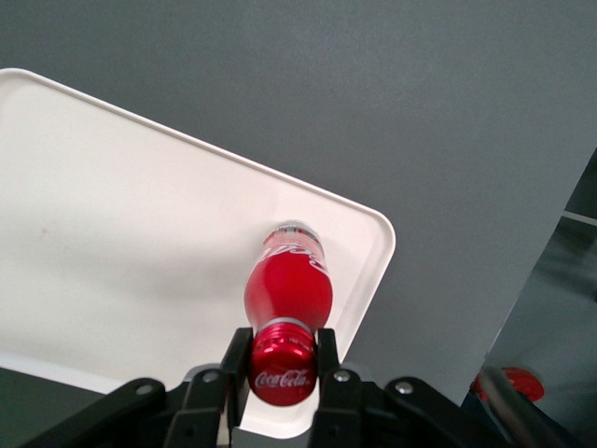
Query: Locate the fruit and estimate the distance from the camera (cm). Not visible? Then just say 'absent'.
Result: absent
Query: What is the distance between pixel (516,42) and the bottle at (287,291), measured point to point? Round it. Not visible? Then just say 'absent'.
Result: Approx. 33 centimetres.
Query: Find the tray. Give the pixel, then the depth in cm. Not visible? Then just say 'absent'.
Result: (122,243), 32 centimetres
